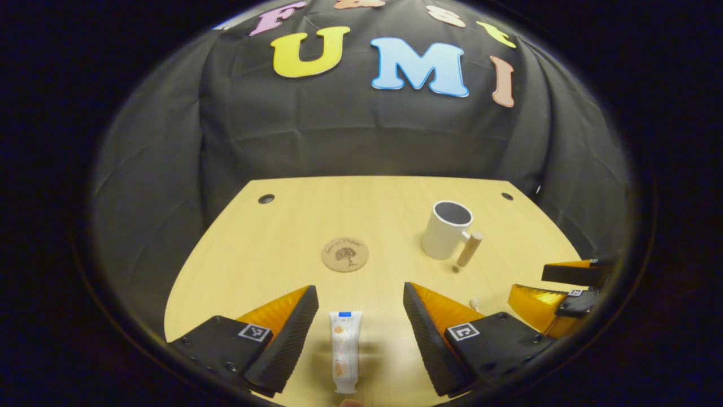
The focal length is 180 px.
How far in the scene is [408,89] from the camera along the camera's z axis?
1.999 ft

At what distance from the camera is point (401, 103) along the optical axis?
651 mm

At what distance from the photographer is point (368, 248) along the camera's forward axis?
0.406 m

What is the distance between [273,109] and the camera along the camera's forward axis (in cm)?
66.4

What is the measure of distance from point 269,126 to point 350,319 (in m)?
0.904

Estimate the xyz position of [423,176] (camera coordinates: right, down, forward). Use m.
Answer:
(0.315, -0.173, 0.857)

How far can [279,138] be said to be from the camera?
0.747 m

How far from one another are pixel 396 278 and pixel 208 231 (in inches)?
21.94

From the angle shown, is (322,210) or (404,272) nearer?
(404,272)

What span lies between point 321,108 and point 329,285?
2.512 ft

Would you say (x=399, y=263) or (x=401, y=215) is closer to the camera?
(x=399, y=263)

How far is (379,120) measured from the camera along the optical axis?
0.707 m

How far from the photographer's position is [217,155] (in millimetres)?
767

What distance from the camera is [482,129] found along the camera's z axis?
0.673 metres

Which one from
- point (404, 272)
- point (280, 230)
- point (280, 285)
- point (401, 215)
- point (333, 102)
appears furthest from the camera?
point (333, 102)

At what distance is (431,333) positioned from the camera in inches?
2.73

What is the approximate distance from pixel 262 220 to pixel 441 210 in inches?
19.28

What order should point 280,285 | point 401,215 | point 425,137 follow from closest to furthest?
point 280,285 < point 401,215 < point 425,137

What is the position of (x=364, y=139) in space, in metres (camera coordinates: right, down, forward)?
(0.016, -0.344, 0.759)

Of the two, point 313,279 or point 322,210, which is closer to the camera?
point 313,279

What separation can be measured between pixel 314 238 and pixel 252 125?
29.29 inches

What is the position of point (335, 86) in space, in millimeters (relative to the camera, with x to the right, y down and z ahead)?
(-113, -597, 617)

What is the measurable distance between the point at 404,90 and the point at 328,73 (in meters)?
0.347
